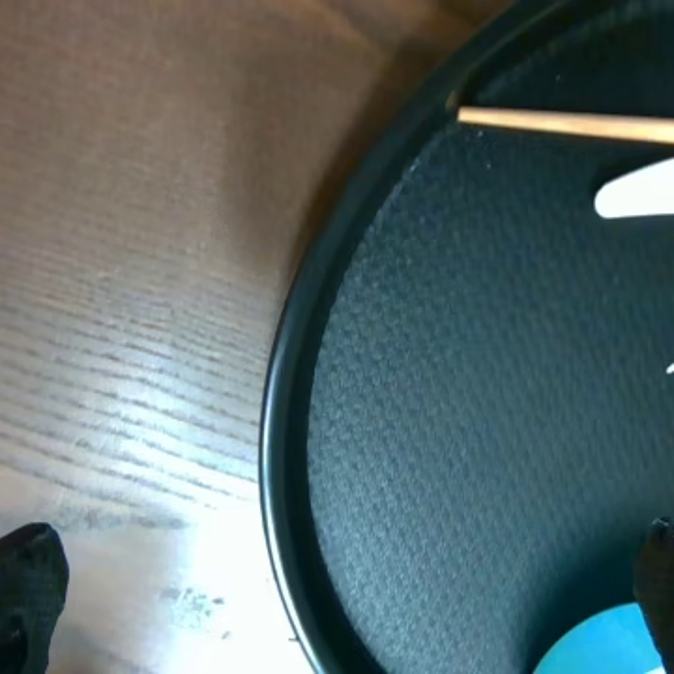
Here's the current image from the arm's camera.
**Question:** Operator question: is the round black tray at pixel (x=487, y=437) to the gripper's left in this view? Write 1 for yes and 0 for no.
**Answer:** 0

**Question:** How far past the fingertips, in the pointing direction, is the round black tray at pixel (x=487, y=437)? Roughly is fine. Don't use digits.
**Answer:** five inches

